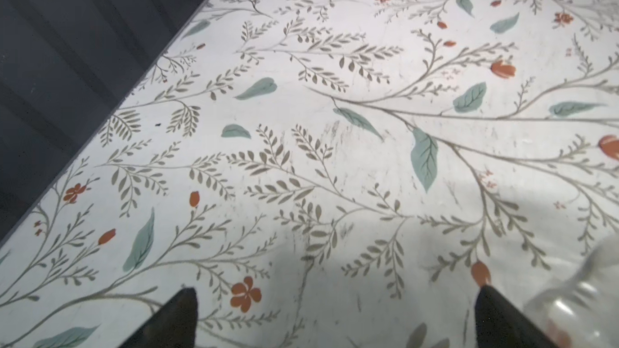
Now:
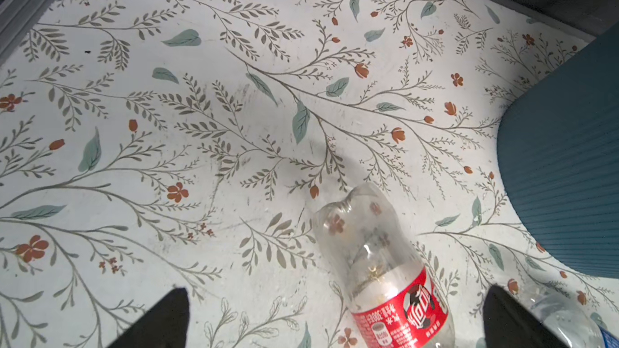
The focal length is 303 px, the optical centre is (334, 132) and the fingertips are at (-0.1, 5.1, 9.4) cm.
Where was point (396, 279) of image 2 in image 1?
out of view
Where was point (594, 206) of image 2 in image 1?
out of view
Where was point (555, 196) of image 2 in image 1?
out of view
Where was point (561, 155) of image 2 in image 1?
out of view
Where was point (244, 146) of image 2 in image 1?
[341, 206]
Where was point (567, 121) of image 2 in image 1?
out of view
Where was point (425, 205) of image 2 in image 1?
out of view
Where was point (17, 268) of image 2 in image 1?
out of view
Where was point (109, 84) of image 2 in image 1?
[174, 154]
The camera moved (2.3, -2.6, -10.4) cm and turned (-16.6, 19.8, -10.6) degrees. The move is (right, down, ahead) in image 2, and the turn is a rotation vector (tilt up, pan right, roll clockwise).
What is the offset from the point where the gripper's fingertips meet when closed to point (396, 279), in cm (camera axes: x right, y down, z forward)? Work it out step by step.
Match in image 1: out of view, so can't triangulate
Depth by eye ≈ 19.6 cm
Right of the camera ≈ 4.0 cm
Down from the camera ≈ 8.9 cm
Offset = (right, down, depth) - fingertips = (4.0, 8.9, 19.6) - (-0.1, 5.1, 9.4) = (4.1, 3.8, 10.2) cm
Between the fingers? no
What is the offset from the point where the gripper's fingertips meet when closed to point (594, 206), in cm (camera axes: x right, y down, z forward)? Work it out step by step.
Match in image 1: out of view, so can't triangulate
Depth by eye ≈ 23.5 cm
Right of the camera ≈ 20.2 cm
Down from the camera ≈ 5.4 cm
Offset = (right, down, depth) - fingertips = (20.2, 5.4, 23.5) - (-0.1, 5.1, 9.4) = (20.3, 0.3, 14.1) cm
Between the fingers? no
